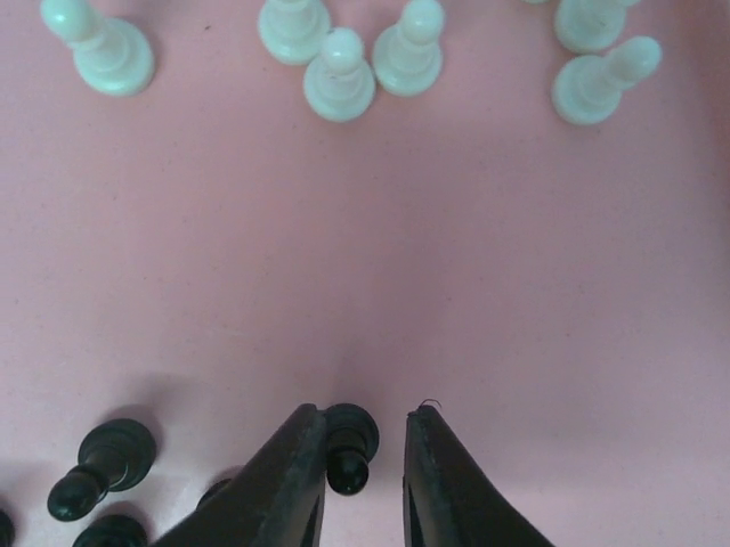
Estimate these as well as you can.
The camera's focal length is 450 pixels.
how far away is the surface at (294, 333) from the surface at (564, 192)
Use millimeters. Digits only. 73
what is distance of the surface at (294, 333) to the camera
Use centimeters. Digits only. 10.4
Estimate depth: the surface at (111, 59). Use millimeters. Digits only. 91
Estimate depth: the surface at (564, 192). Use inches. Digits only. 4.3
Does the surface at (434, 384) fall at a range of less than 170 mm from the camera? yes
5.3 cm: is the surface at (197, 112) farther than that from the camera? yes
